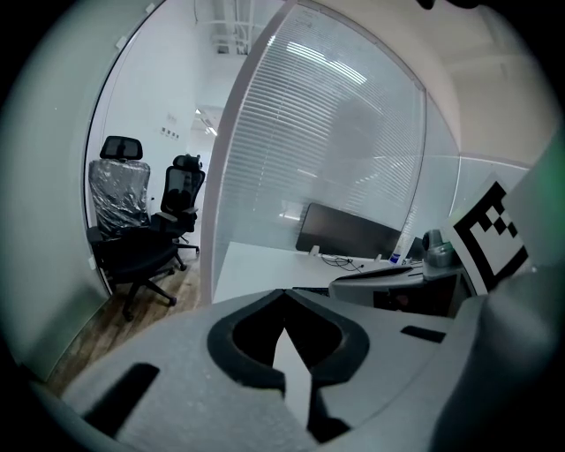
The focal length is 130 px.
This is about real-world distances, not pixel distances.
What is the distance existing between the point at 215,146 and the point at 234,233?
1.216 feet

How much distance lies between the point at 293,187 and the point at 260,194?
0.147 meters

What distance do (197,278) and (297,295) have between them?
1.477 metres

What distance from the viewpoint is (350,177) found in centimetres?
61.6

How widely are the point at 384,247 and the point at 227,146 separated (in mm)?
1079

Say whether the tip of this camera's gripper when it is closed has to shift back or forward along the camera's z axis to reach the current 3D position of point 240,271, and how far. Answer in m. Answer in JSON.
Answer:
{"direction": "forward", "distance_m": 0.295}

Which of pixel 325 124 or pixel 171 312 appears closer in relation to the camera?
pixel 325 124

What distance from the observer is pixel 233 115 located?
0.407 m

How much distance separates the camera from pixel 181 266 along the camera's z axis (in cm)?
118.1

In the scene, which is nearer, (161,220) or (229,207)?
(229,207)

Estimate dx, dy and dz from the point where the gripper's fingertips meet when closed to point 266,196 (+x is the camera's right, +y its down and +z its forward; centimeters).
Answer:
(-8.0, -17.8, 45.2)

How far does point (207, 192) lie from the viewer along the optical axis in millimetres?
479

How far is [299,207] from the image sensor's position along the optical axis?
1.990ft

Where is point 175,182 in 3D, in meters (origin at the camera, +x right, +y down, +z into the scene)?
(-1.276, -0.511, 1.287)

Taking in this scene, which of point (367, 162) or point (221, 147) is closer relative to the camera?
point (221, 147)

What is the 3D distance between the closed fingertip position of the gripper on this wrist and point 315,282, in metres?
0.390

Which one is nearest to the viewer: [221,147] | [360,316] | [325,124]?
[360,316]

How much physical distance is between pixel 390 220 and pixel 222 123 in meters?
1.091

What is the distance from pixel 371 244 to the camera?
0.743 m

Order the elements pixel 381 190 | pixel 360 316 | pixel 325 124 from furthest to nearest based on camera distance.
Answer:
pixel 381 190 → pixel 325 124 → pixel 360 316

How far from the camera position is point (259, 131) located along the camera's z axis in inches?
18.65

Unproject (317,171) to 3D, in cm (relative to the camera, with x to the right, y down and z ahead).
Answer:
(15.7, -24.6, 57.5)

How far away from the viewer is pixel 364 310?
6.3 centimetres

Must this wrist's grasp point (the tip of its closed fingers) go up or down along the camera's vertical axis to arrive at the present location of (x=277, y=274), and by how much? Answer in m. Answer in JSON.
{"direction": "down", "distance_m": 0.117}

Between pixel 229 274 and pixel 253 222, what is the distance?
0.267 meters

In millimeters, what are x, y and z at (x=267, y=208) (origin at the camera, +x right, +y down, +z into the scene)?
(-70, -73, 578)

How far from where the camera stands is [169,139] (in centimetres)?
137.4
